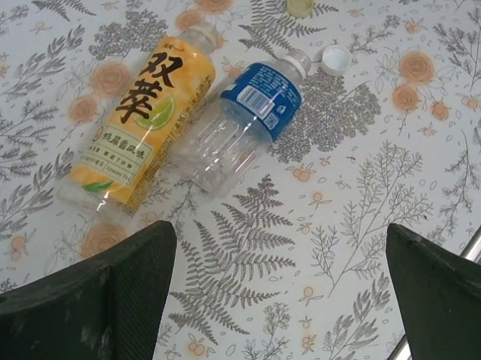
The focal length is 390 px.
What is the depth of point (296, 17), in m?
0.43
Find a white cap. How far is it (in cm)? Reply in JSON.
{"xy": [335, 57], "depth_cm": 41.5}
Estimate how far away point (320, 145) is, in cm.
39.0
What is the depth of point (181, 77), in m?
0.34
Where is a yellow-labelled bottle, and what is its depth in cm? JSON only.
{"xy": [109, 182], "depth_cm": 30.7}
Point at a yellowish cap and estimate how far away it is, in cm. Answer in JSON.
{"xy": [300, 2], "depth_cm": 43.9}
